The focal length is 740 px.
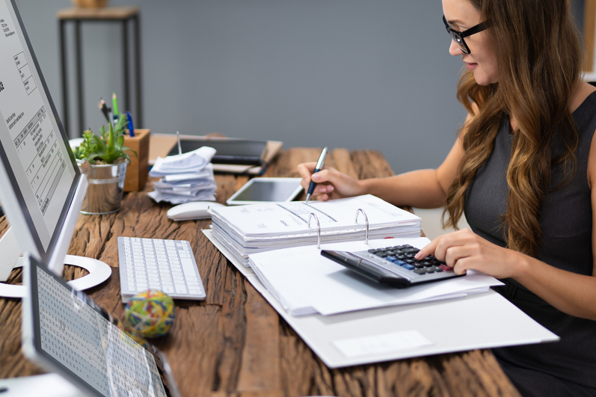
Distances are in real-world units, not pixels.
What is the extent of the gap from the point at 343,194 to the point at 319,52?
7.28 feet

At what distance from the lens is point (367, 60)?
3664mm

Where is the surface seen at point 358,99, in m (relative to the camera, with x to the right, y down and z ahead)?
(0.30, -0.50, 3.72)

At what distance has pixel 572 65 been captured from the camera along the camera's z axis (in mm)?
1315

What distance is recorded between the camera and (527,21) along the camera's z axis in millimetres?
1268

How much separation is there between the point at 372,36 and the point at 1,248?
276cm

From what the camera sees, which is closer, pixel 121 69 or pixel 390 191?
pixel 390 191

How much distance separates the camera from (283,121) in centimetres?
374

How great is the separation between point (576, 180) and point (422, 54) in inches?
98.1

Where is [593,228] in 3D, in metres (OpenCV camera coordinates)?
(0.49, 0.05, 1.24)

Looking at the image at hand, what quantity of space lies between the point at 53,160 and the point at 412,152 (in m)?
2.80

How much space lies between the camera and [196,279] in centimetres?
114

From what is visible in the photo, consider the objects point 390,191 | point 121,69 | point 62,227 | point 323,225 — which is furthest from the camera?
point 121,69

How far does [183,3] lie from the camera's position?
3.56m

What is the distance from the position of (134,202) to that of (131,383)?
2.69 feet

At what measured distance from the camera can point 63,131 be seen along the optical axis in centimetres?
130

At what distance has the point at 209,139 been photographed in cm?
207

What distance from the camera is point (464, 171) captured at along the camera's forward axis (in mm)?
1506

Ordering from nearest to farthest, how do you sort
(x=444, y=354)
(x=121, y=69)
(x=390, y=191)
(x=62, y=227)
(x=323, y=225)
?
1. (x=444, y=354)
2. (x=62, y=227)
3. (x=323, y=225)
4. (x=390, y=191)
5. (x=121, y=69)

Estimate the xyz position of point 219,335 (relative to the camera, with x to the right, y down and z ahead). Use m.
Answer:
(-0.10, 0.18, 0.97)

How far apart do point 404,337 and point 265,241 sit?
38cm

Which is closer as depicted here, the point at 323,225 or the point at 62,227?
the point at 62,227
